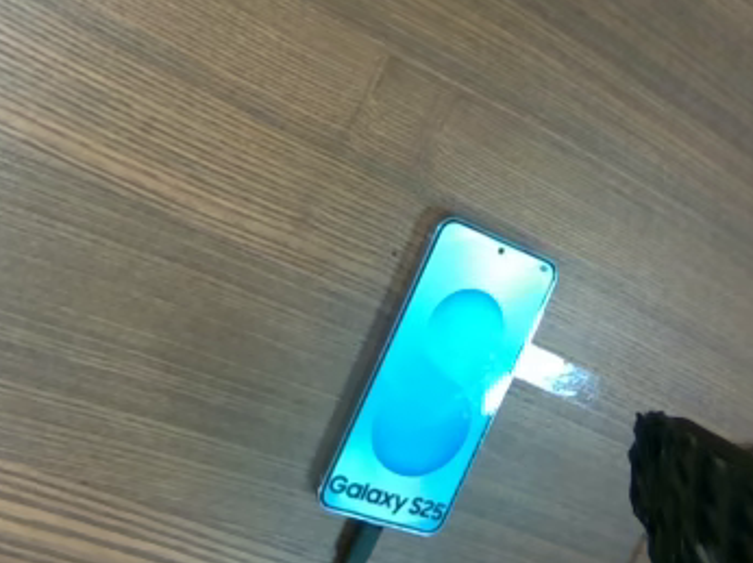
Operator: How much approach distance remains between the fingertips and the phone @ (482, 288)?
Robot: 207 mm.
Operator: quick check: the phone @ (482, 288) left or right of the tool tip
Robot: Right.
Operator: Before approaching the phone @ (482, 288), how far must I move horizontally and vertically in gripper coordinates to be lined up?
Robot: 77 mm to the right, then 110 mm down.
